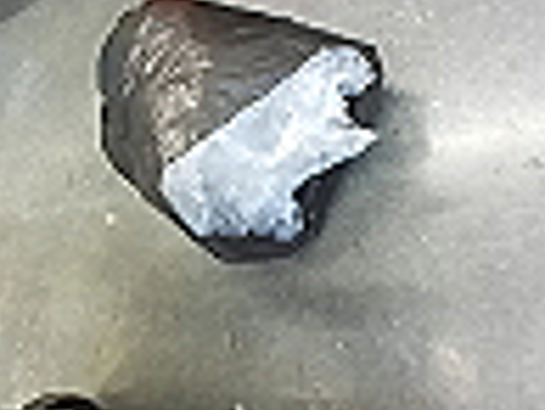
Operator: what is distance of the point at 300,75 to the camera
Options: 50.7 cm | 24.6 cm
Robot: 50.7 cm
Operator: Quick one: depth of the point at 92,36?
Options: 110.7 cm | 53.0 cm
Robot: 110.7 cm
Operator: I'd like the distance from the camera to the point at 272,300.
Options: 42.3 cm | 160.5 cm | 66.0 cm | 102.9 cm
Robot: 66.0 cm
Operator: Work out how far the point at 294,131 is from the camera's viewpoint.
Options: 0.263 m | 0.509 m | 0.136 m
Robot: 0.509 m
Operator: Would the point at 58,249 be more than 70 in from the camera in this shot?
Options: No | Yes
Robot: No
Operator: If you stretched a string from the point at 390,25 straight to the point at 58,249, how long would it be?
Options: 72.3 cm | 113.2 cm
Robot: 72.3 cm
